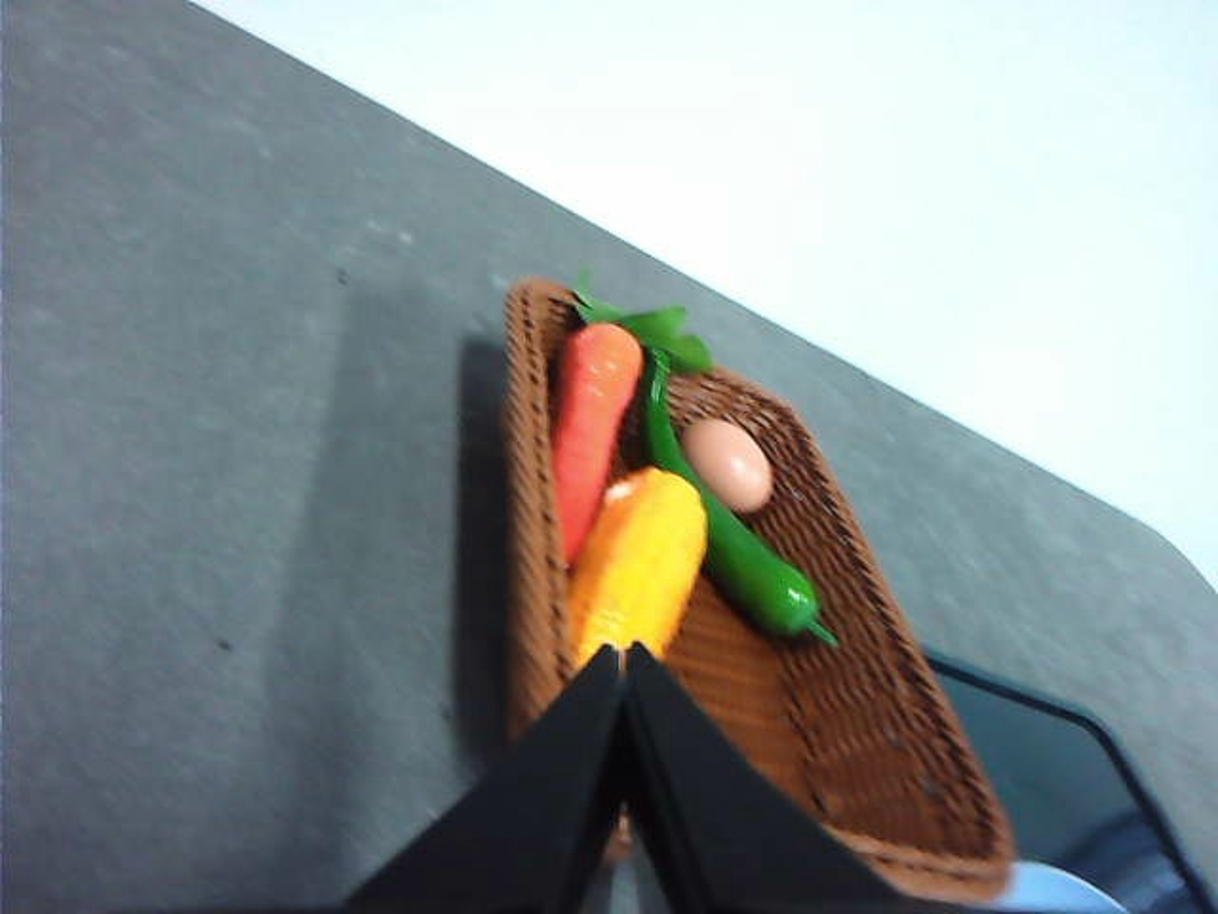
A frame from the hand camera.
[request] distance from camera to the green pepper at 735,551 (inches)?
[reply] That's 16.1 in.
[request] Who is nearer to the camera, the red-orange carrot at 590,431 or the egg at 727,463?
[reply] The red-orange carrot, it seems.
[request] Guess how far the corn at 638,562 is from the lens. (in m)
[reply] Estimated at 0.319 m.
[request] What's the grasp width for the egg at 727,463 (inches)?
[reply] That'd be about 2.2 in.
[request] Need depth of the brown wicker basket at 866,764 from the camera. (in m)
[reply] I'd say 0.354 m.
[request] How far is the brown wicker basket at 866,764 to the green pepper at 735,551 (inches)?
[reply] That's roughly 4.3 in.
